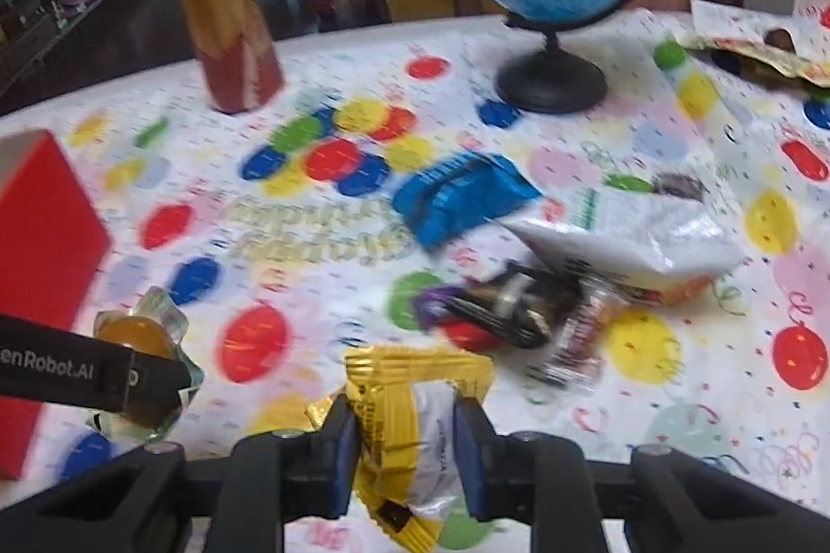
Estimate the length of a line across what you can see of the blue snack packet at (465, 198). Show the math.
Real size ≈ 4.6 cm
Opposite edges: (447, 159), (478, 225)
Apparent size = √((478 - 447)² + (225 - 159)²) = 73 px
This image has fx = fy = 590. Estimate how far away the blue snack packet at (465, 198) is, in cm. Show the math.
Distance = focal length × real size / apparent size = 590 × 4.6 / 73 = 37.2 cm
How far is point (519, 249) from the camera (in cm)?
35.1
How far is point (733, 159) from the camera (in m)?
0.37
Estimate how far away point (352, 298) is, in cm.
34.0
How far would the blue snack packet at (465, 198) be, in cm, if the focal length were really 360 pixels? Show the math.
Distance = focal length × real size / apparent size = 360 × 4.6 / 73 = 22.7 cm
